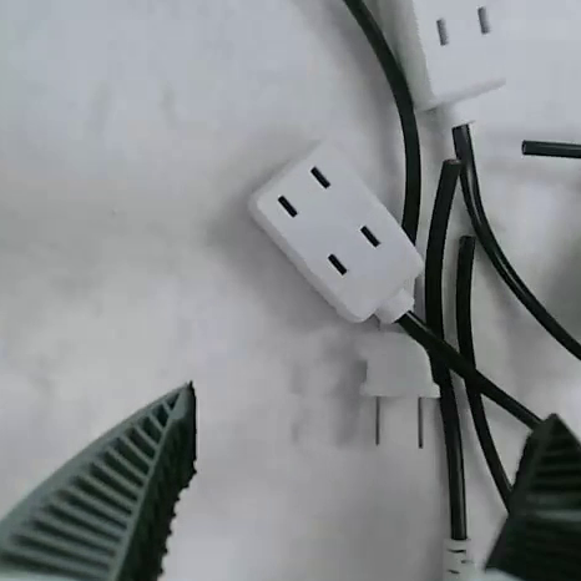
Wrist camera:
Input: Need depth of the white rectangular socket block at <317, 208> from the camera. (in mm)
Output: 160mm
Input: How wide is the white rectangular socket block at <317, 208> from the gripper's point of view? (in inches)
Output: 1.2in
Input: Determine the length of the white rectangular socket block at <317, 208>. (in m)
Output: 0.057m
